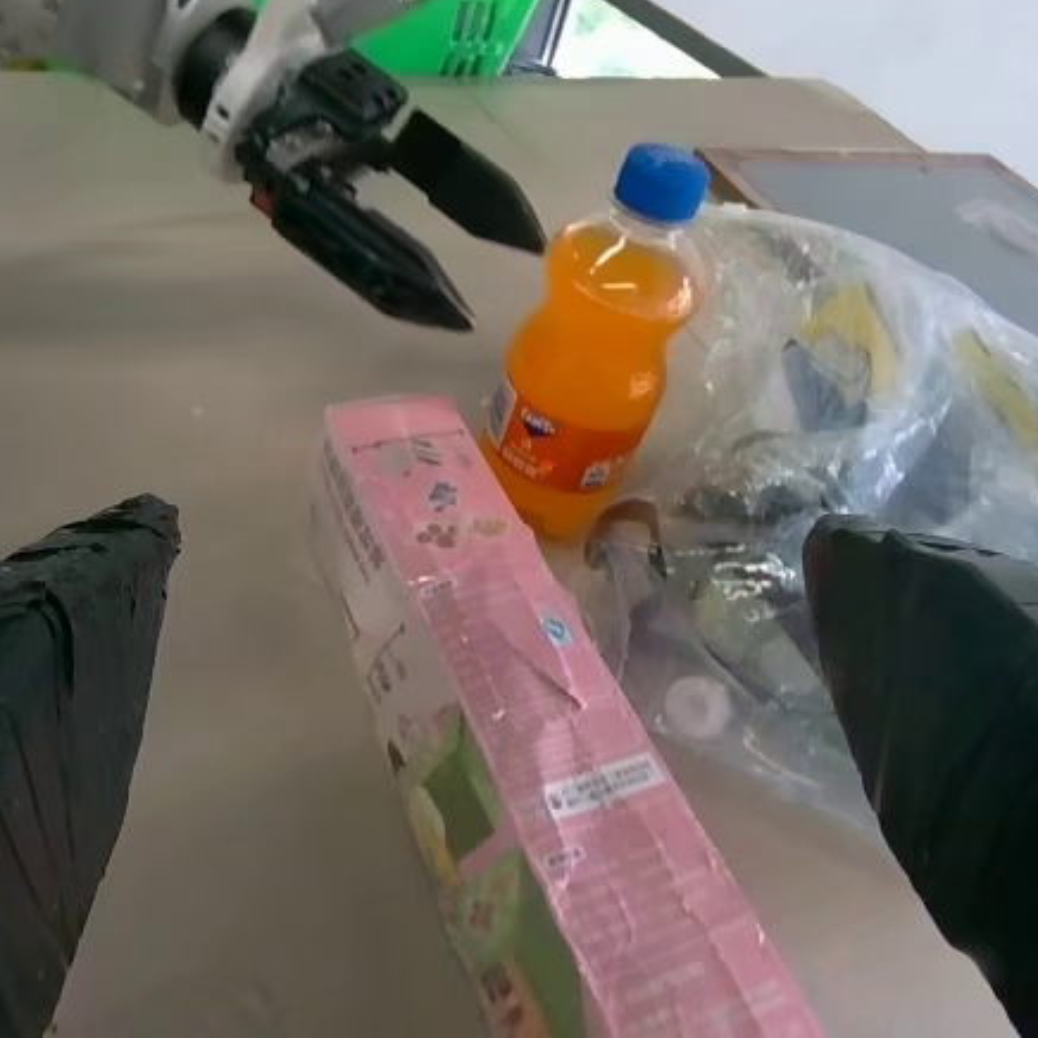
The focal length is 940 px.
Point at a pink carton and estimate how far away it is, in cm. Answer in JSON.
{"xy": [534, 786], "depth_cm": 23.3}
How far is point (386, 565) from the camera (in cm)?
28.2
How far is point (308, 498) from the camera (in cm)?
36.2
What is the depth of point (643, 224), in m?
0.291
